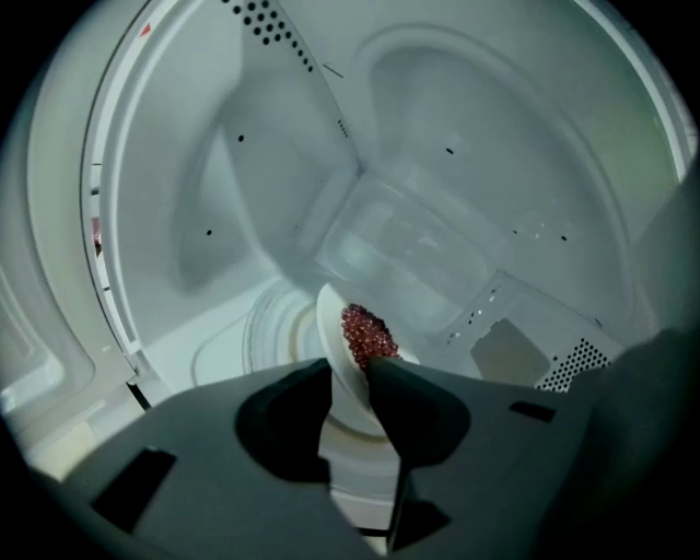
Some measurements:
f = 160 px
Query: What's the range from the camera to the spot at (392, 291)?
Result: About 28.6 centimetres
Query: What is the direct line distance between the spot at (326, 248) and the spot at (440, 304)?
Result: About 22.5 centimetres
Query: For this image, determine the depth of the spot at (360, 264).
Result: About 28.1 centimetres
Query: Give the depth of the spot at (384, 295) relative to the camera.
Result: About 29.0 centimetres
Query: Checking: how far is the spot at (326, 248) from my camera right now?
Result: About 27.7 centimetres
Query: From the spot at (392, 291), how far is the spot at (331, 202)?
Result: About 17.6 centimetres
